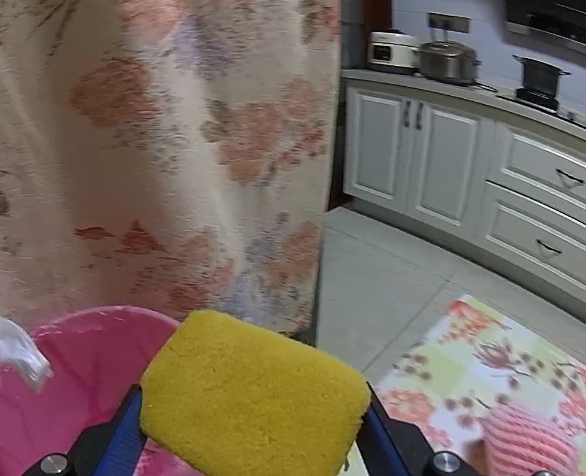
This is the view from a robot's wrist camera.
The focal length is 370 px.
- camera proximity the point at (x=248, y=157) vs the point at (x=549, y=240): the point at (x=248, y=157)
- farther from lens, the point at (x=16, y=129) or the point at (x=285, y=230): the point at (x=285, y=230)
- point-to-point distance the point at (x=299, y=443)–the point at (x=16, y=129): 34.1 centimeters
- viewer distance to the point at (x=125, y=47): 27.2 centimeters
